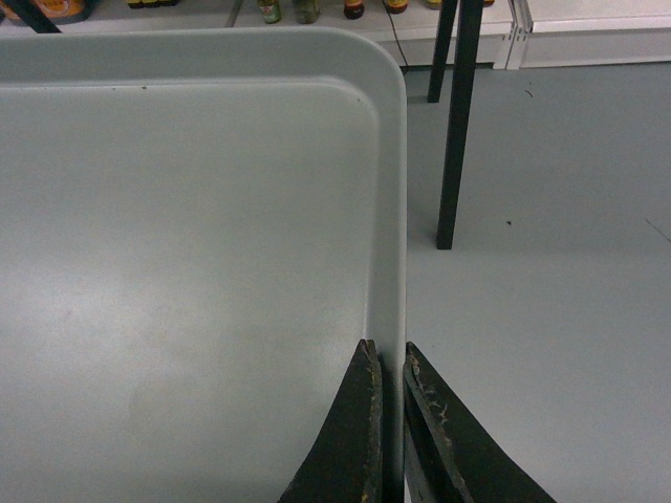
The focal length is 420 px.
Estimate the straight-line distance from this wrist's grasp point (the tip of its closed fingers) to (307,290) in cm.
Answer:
2.7

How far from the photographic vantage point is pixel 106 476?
0.322 ft

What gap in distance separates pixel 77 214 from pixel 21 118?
63 mm

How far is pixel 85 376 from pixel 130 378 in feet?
0.040

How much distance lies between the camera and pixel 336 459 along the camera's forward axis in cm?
6.4

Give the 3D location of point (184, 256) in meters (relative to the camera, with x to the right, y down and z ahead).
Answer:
(-0.046, -0.001, 0.120)

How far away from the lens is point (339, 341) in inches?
4.21

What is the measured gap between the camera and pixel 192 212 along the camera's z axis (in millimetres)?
128

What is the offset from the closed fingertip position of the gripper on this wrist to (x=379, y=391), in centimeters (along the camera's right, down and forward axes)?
(-0.2, 0.2, -2.3)

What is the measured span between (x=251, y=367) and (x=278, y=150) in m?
0.071

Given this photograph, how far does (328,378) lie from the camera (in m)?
0.103

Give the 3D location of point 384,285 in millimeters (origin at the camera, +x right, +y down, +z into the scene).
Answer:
(11, 7, 115)

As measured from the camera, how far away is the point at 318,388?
0.102 meters

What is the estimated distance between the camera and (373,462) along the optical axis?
0.064 meters

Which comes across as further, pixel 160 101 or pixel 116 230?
pixel 160 101

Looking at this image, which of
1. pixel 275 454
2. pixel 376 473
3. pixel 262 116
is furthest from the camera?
pixel 262 116

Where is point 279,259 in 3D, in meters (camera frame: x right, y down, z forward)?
(-0.018, 0.000, 0.119)

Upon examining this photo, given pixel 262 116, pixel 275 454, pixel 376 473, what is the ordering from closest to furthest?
pixel 376 473, pixel 275 454, pixel 262 116

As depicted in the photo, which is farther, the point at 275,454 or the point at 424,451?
the point at 275,454

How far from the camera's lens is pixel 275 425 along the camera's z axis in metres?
0.099

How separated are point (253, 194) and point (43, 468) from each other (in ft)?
0.293

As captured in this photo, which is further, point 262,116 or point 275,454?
point 262,116

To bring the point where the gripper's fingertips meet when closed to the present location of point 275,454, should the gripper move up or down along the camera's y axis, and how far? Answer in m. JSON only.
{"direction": "down", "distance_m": 0.022}

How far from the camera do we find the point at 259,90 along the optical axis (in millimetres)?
150

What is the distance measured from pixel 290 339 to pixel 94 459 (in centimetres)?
5.4

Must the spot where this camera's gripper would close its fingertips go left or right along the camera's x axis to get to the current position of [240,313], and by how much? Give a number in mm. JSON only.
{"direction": "left", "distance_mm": 36}
